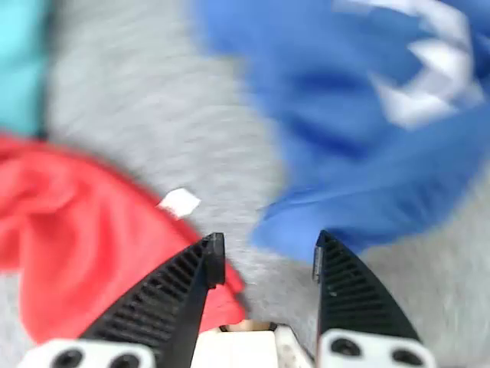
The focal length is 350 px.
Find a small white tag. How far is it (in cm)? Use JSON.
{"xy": [178, 202], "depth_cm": 22.1}
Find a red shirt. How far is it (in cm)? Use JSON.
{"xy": [70, 231], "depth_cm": 23.0}
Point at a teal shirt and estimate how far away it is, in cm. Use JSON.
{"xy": [19, 62], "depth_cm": 18.8}
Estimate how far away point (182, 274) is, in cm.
10.5
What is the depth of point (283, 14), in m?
0.181
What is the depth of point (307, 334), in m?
0.259
